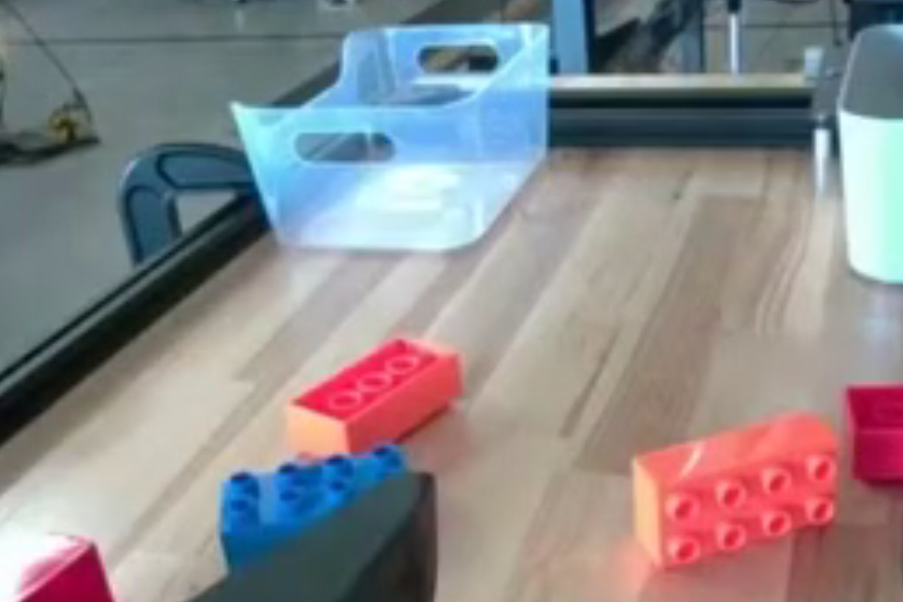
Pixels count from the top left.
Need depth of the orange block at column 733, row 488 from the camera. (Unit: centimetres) 35.7 centimetres
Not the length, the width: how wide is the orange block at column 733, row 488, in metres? 0.035 metres
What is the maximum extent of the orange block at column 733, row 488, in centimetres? 6.5 centimetres
